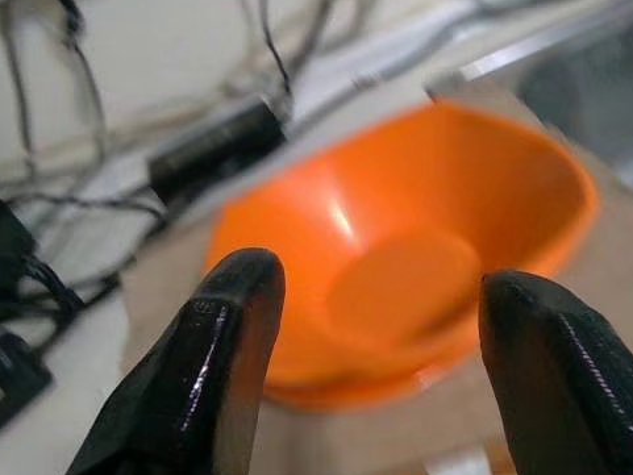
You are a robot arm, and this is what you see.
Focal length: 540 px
Camera-to-bowl at column 412, row 258 range? Reply in plain English. -> About 30.9 cm.
What's the camera depth reading for point column 556, row 358? Reply in plain English. -> 6.9 cm.
Compared with point column 309, row 165, is point column 562, row 82 farther from the camera? -> Yes.
how far away is point column 342, row 311 from the camera in this shot
Reply in plain English. -> Maybe 29.8 cm.
how far away is point column 199, row 194 from the camera in this shot
Reply in plain English. -> Its depth is about 49.4 cm.
Point column 561, row 41 — depth? Reply in plain English. -> Around 46.6 cm.
